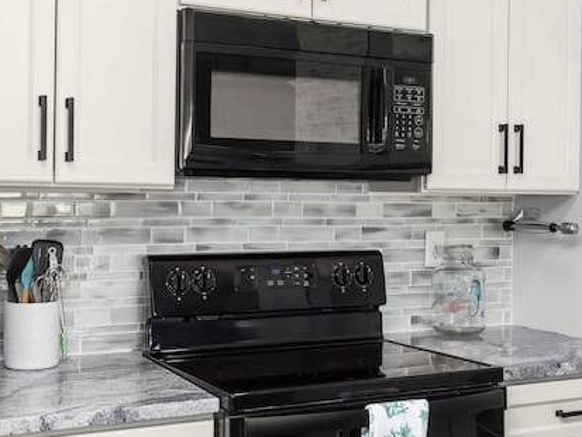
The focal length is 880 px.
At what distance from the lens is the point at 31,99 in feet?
6.59

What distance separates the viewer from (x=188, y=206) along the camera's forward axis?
2496mm

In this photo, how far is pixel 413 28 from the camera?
2459mm

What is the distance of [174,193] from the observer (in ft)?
8.14

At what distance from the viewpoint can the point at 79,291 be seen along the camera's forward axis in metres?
2.38

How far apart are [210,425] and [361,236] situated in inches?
40.7

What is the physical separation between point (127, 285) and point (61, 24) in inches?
29.6

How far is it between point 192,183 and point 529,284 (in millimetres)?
1204

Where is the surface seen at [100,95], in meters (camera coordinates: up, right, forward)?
(0.29, -0.45, 2.08)

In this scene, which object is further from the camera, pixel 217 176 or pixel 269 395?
pixel 217 176

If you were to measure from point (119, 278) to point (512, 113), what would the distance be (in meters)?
1.24

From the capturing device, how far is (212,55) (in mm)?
2159

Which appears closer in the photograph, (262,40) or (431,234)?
(262,40)

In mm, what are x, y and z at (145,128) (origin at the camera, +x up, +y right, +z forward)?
(217, -352, 2130)

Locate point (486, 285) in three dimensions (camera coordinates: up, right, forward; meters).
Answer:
(-0.23, 0.66, 2.97)

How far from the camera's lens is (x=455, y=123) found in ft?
8.29

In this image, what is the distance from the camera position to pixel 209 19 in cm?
215

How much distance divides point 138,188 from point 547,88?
130 centimetres

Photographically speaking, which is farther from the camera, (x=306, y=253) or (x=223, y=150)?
(x=306, y=253)

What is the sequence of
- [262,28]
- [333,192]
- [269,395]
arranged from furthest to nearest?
[333,192] > [262,28] > [269,395]

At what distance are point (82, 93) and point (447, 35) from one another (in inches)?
41.8

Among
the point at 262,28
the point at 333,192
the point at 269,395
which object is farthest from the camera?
the point at 333,192

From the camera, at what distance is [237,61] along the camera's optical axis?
7.19ft
